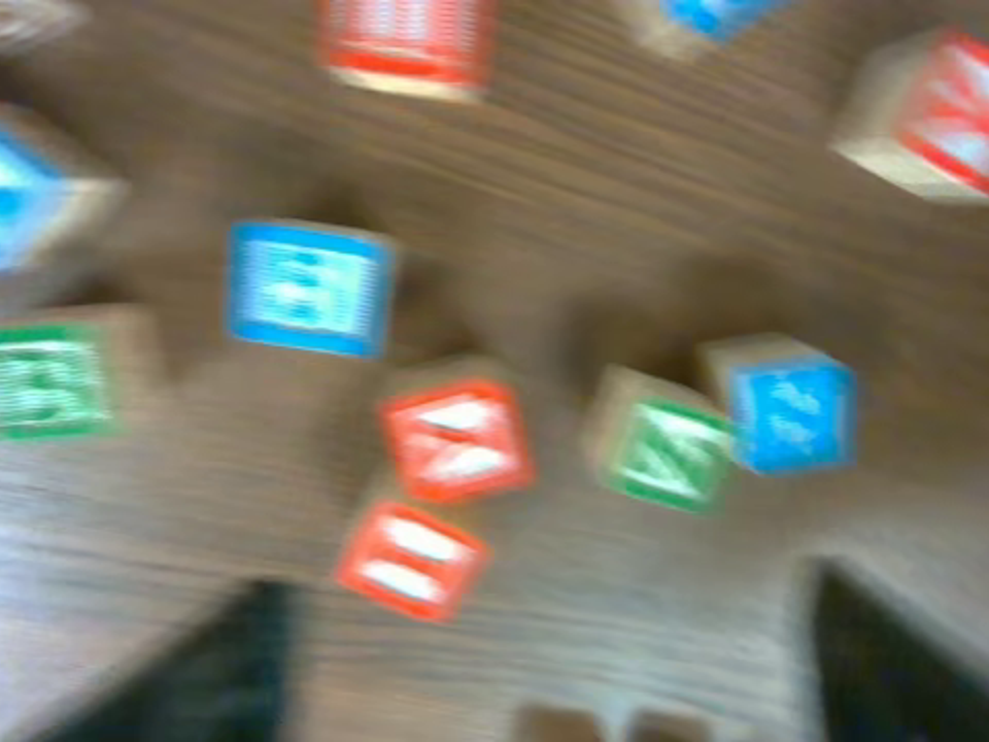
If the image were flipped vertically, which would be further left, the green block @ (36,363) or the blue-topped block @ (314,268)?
the green block

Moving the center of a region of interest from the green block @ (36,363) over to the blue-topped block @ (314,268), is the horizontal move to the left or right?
right

